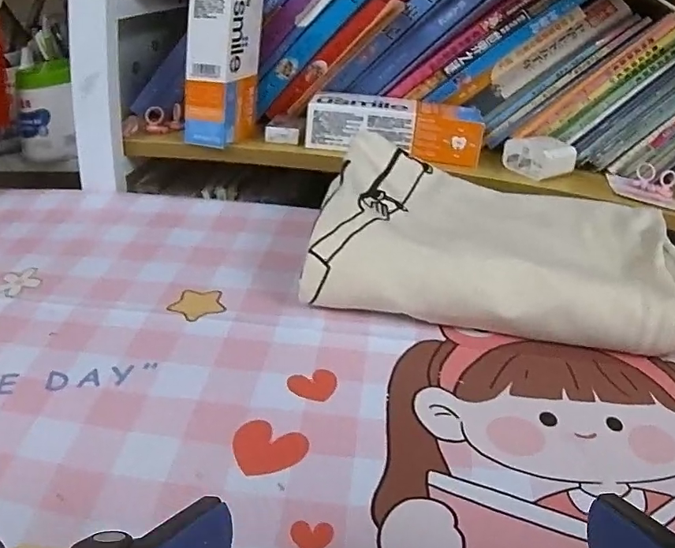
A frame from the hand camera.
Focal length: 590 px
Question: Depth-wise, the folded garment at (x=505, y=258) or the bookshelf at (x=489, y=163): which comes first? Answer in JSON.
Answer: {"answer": "folded garment"}

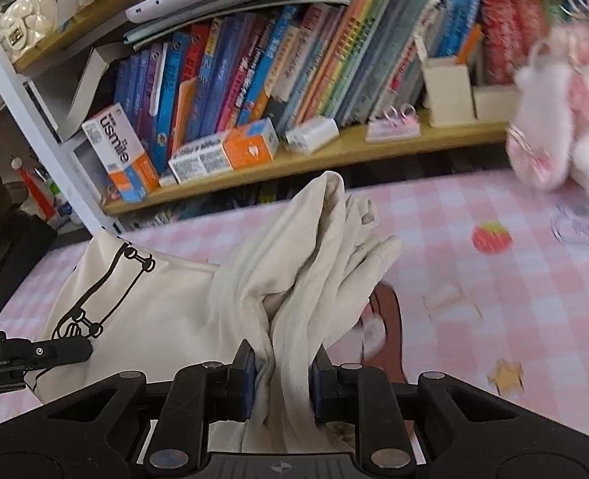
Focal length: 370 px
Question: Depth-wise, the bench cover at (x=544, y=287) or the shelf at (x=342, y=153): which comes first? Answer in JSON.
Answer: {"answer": "bench cover"}

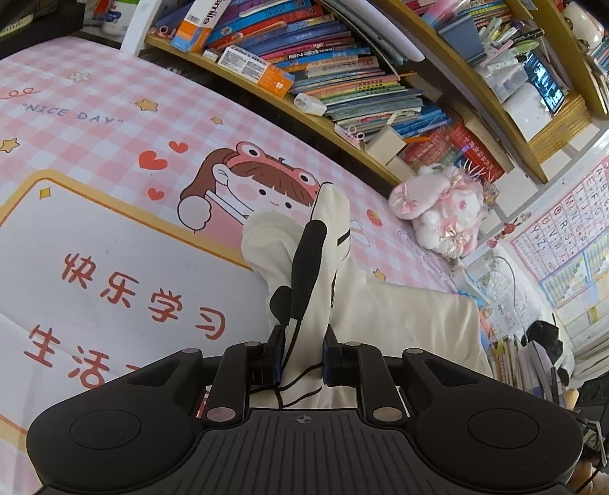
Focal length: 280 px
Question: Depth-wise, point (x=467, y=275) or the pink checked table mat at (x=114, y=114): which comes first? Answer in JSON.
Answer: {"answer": "pink checked table mat at (x=114, y=114)"}

